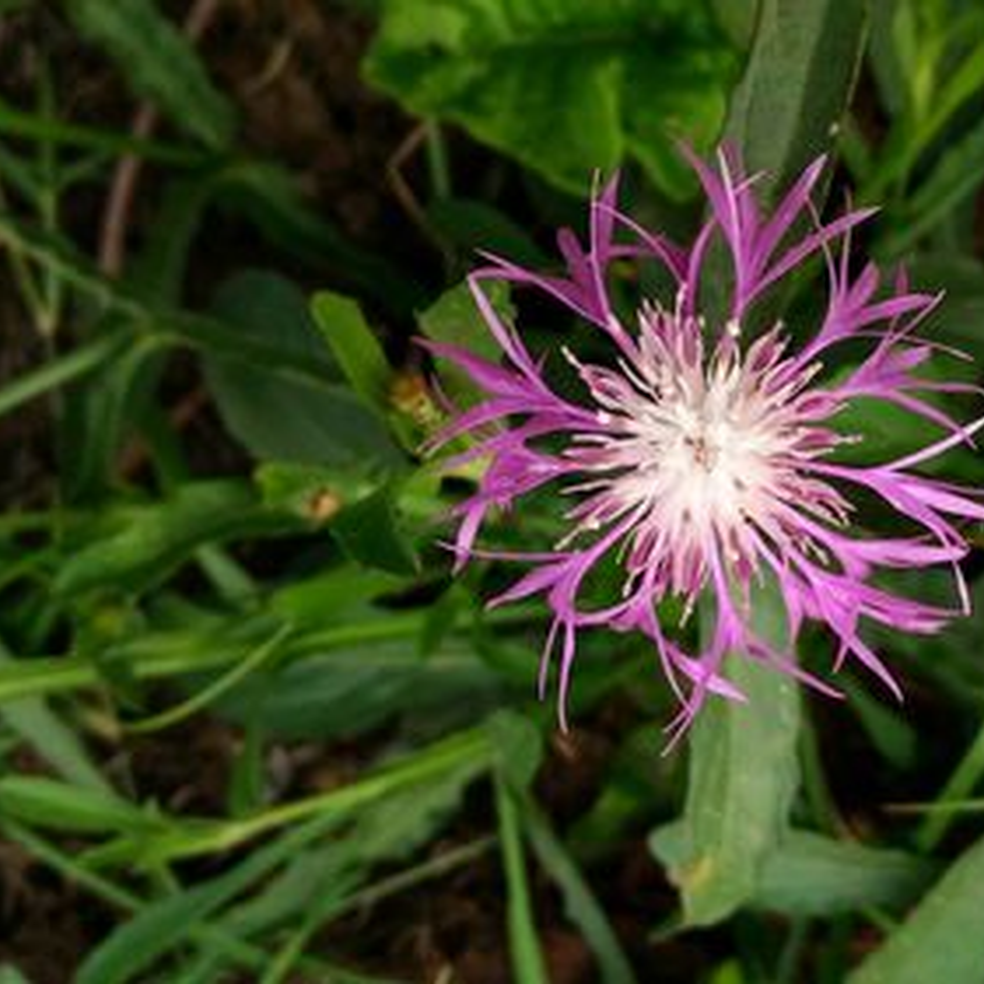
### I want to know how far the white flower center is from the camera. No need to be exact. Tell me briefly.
It's 8 in away.

